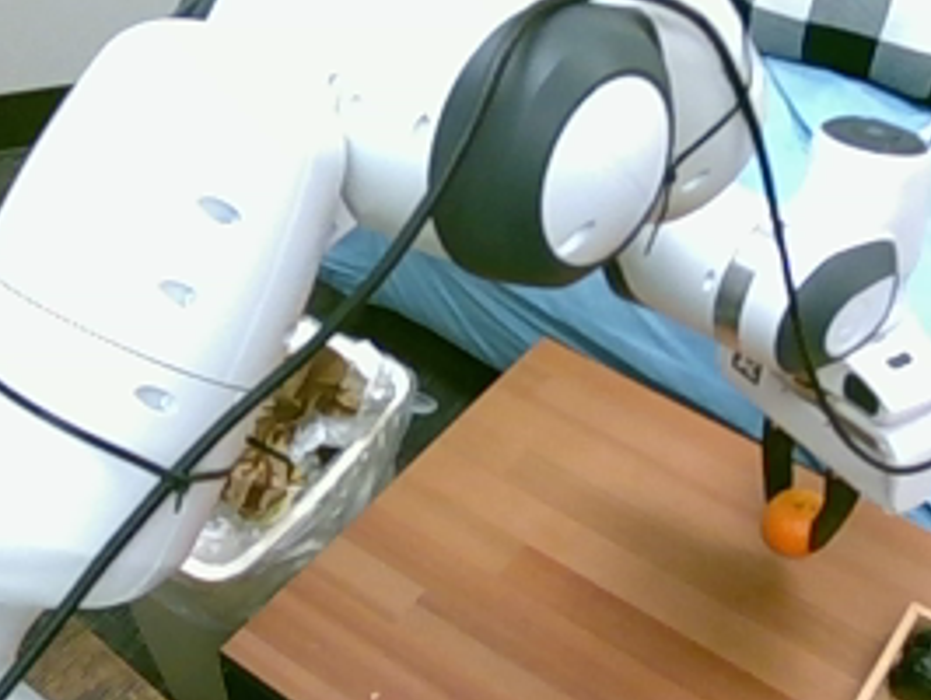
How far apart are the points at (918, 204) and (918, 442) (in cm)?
15.9
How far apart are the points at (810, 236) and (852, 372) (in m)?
0.132
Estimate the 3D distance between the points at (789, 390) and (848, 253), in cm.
20.8
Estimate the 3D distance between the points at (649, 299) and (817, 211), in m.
0.119
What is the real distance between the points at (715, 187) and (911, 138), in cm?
26.6
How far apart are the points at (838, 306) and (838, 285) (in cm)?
1.2
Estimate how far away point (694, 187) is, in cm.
64.8
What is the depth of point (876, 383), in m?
0.909
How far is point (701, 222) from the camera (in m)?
0.859
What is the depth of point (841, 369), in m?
0.925
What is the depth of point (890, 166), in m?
0.844
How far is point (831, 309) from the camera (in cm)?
81.9
